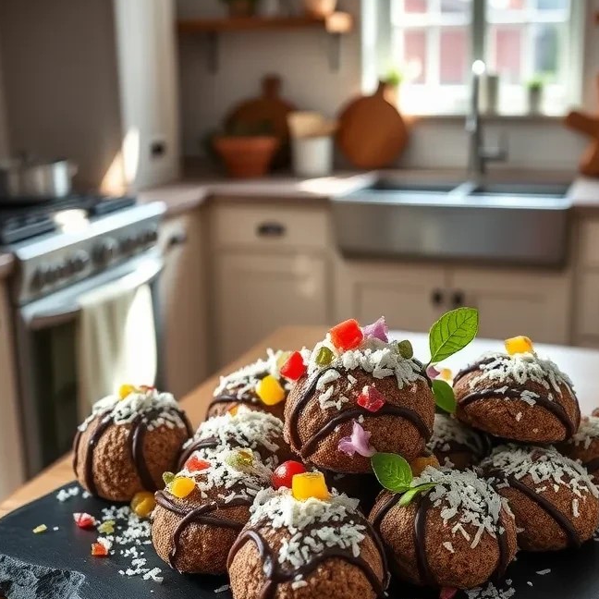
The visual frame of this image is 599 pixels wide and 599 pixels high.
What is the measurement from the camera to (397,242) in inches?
125

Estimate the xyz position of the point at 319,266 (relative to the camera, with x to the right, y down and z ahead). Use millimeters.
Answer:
(69, -111, 3353)

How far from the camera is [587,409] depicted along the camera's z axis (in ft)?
4.54

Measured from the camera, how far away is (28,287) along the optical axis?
2.36m

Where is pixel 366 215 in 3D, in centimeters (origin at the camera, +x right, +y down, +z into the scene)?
(22, -27, 320)

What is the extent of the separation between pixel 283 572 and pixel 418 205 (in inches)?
93.7

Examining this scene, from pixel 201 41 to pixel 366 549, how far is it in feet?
11.5

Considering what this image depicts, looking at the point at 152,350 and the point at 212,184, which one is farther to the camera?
the point at 212,184

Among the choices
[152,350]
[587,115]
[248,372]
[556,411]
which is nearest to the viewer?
[556,411]

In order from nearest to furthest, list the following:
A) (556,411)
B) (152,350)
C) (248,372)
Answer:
(556,411) → (248,372) → (152,350)

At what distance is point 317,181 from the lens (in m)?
3.67

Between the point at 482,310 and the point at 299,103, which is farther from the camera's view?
the point at 299,103

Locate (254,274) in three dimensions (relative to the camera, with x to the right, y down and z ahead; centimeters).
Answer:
(-16, -9, 345)

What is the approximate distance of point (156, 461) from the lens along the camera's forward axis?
3.49 feet

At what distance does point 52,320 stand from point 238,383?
1377 millimetres

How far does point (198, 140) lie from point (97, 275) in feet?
5.20

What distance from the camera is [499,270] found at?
10.2ft

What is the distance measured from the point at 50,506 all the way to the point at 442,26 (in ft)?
10.2

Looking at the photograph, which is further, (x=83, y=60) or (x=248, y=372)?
(x=83, y=60)

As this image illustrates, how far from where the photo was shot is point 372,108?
384cm

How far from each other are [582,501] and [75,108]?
9.25ft

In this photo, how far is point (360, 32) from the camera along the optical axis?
3855 mm

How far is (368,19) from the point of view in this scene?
152 inches
